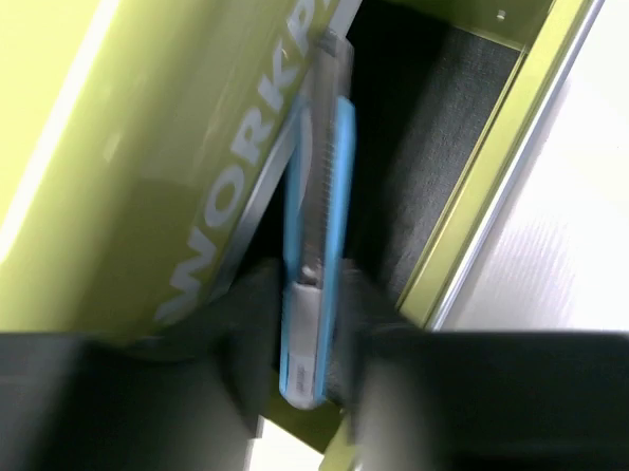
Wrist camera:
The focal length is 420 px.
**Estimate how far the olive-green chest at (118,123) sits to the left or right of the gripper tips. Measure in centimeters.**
About 3.0cm left.

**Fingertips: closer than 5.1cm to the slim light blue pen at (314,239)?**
yes

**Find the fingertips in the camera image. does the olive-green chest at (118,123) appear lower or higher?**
The olive-green chest at (118,123) is higher in the camera image.

